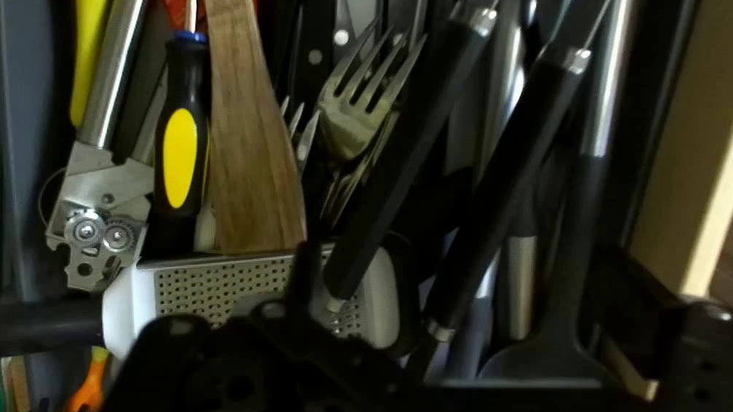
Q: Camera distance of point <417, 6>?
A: around 10.9 in
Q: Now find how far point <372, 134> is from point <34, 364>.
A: around 9.8 in
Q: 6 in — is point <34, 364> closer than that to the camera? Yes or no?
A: no
